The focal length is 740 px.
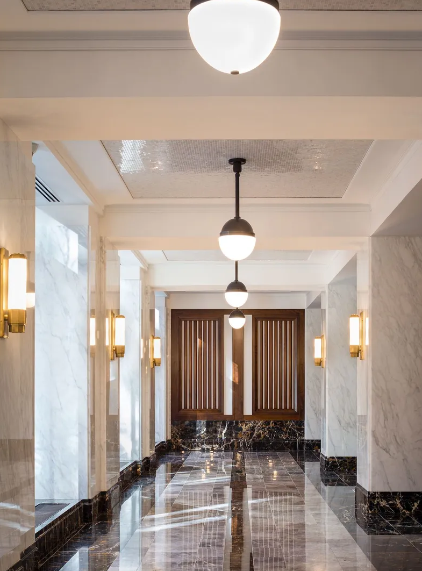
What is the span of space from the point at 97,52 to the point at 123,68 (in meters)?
0.19

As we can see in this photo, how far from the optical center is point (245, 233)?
619cm

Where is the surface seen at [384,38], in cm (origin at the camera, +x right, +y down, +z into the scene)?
(102, -145, 432)

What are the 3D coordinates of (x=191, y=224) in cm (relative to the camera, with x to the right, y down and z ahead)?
(-22, -70, 843)

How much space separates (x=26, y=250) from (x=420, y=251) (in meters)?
4.59

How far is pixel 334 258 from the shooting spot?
36.9ft

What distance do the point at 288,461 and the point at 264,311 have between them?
4.11 m

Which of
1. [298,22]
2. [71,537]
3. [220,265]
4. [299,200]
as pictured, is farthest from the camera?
[220,265]

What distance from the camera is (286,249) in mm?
9125

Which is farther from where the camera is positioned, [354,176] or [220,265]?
[220,265]

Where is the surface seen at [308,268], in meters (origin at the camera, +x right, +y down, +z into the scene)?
(1.69, -0.30, 12.77)

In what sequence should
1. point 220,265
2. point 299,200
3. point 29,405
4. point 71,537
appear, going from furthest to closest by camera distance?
point 220,265, point 299,200, point 71,537, point 29,405

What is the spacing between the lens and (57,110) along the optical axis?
4634 millimetres

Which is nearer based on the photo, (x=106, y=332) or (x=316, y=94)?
(x=316, y=94)

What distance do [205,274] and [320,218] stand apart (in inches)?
196

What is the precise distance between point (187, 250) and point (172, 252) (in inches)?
34.0

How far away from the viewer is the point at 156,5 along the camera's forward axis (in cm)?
400

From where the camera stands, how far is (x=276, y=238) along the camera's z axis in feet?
27.5

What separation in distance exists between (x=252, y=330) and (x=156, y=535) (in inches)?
392

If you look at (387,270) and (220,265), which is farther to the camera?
(220,265)

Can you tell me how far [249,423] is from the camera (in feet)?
54.1

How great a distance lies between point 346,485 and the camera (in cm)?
1035

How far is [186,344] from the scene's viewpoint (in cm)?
1682
